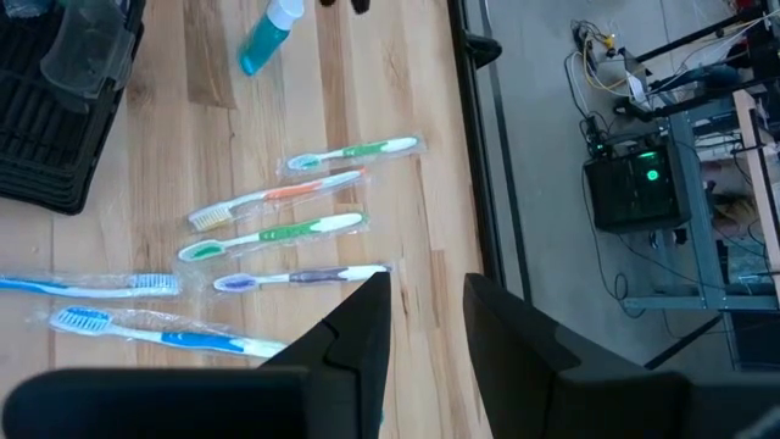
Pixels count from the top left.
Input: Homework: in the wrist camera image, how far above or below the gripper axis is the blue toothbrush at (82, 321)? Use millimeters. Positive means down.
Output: 94
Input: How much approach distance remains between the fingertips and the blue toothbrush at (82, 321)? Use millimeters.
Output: 118
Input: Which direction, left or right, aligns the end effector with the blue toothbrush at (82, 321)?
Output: left
